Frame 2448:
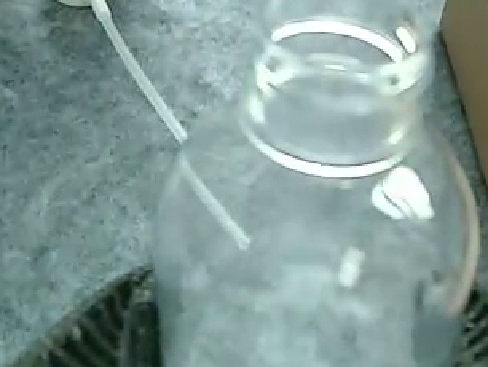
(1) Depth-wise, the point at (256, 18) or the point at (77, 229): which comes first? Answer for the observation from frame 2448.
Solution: The point at (77, 229).
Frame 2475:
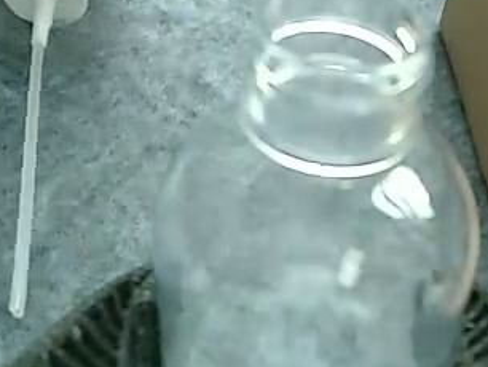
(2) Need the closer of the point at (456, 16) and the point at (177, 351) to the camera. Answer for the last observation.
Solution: The point at (177, 351).
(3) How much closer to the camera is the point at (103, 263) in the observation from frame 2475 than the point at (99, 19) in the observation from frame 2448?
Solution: 2.9 centimetres.
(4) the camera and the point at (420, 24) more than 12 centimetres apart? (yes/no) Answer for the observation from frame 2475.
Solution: Yes.
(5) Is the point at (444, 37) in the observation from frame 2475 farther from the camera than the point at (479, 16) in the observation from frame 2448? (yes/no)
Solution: Yes.
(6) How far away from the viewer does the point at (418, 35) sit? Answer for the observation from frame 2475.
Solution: Approx. 21.5 centimetres.
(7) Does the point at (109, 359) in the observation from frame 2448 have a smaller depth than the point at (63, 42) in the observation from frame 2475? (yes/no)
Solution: Yes.
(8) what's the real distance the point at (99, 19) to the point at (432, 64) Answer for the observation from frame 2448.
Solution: Approx. 10.0 centimetres.
